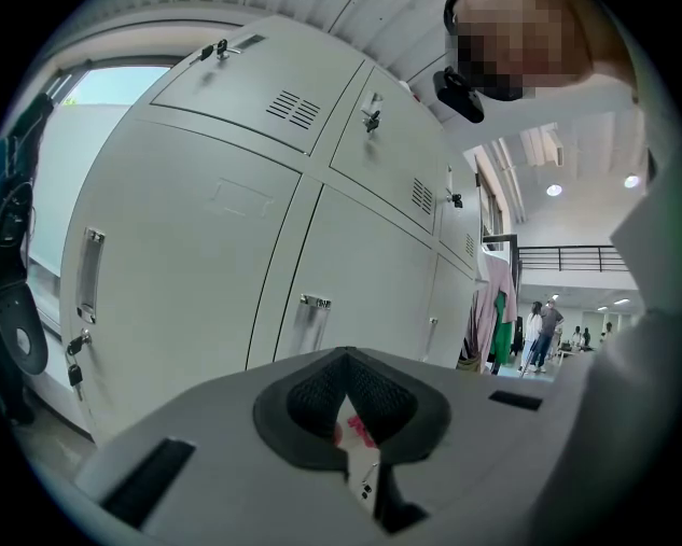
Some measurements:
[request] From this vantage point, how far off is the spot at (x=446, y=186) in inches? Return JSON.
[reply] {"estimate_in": 14.5}
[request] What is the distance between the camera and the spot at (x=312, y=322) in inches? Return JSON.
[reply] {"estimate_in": 7.9}
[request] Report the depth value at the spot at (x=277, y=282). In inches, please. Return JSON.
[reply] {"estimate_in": 7.0}
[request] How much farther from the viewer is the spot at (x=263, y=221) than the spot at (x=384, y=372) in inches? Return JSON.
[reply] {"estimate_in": 3.6}
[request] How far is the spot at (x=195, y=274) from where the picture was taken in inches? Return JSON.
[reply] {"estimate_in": 5.3}
